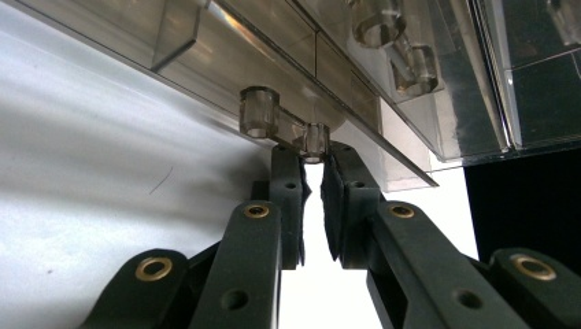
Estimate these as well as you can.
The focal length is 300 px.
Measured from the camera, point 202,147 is 8.4 cm away.
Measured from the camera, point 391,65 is 7.6 cm away.
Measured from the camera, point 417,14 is 6.8 cm away.
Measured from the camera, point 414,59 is 7.7 cm away.
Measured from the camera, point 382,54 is 7.2 cm away.
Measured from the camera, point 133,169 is 6.8 cm away.
